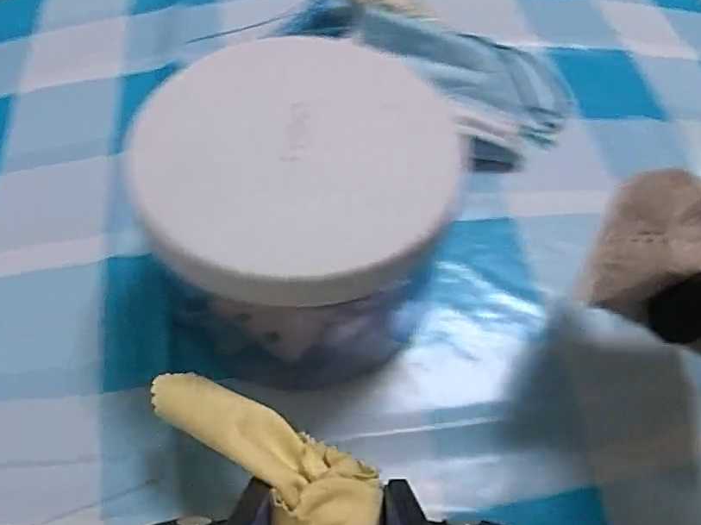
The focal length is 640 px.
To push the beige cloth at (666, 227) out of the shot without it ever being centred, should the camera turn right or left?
Left.
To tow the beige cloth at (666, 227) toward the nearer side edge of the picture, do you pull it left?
No.
